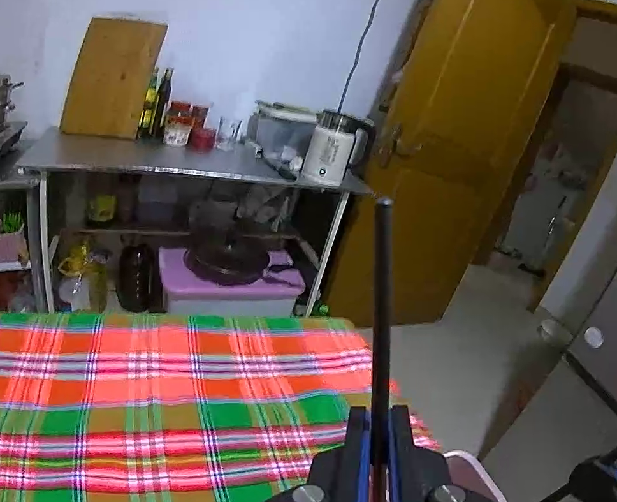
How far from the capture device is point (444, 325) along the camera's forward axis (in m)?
2.110

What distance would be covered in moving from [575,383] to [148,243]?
1563mm

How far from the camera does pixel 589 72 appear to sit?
2249 millimetres

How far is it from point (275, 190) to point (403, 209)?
1.747 feet

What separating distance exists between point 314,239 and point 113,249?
32.60 inches

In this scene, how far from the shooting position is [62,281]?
1.208 m

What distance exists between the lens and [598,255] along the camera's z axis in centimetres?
220.9

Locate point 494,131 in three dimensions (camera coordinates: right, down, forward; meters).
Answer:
(0.802, -0.570, 1.571)

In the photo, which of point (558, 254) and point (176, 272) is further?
point (558, 254)

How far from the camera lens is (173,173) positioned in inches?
42.58

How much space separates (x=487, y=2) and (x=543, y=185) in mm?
2541

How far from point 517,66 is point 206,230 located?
1.476m

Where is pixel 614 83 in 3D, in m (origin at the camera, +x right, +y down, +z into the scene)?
(2.163, -1.399, 2.082)

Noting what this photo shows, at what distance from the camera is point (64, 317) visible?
0.470 meters

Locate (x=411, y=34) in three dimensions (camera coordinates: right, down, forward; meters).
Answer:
(0.417, -1.013, 1.569)

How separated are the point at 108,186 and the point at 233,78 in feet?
2.004

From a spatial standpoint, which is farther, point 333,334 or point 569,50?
point 569,50

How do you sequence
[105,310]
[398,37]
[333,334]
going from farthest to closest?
[398,37]
[105,310]
[333,334]

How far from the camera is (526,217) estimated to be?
129.63 inches

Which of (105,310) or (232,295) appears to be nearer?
(232,295)

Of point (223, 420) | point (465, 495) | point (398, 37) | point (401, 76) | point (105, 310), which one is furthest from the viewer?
point (398, 37)

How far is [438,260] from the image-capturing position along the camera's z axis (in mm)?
1870

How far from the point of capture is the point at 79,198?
124.4 centimetres
